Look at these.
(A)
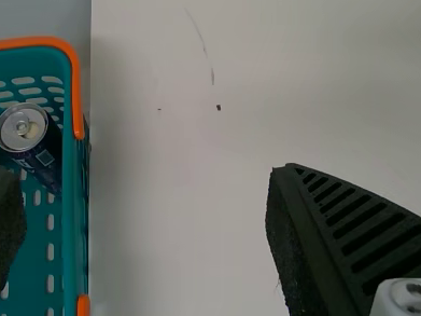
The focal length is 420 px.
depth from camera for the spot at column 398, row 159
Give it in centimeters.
38.6 centimeters
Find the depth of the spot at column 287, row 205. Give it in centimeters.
10.0 centimeters
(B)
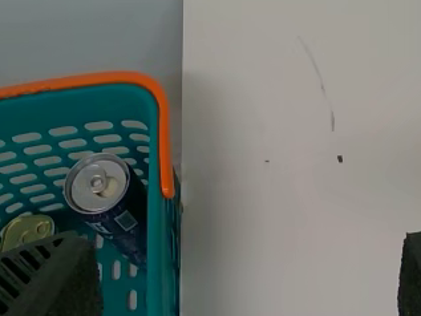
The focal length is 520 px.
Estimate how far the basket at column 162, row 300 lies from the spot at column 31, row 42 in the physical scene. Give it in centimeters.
40.2 centimeters
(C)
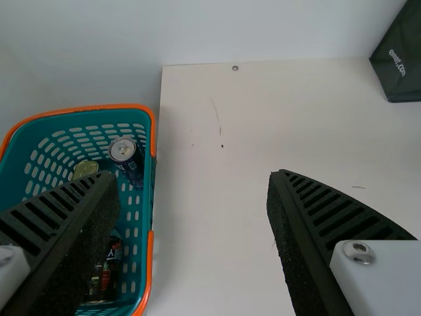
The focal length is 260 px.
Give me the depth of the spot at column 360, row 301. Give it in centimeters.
5.7 centimeters
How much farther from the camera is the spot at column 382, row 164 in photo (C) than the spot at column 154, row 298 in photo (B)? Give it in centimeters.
16.2 centimeters
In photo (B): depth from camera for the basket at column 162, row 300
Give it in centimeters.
31.3 centimeters
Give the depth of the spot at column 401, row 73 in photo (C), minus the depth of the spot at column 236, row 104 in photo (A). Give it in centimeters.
9.2 centimeters
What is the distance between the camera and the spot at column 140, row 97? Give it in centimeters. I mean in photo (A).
41.6 centimeters
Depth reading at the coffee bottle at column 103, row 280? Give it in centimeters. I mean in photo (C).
46.6 centimeters
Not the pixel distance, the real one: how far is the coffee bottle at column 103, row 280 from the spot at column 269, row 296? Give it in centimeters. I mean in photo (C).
29.7 centimeters
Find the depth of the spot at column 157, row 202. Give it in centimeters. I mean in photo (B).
34.5 centimeters
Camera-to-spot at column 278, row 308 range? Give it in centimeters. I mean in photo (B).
35.5 centimeters
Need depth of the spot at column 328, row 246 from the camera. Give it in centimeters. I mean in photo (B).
36.8 centimeters
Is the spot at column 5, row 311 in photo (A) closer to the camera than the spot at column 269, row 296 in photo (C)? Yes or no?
No
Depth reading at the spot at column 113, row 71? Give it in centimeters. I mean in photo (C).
60.8 centimeters
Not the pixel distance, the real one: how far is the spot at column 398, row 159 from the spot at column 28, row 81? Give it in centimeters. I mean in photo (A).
37.3 centimeters
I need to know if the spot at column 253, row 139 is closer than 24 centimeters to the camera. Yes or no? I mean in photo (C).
No
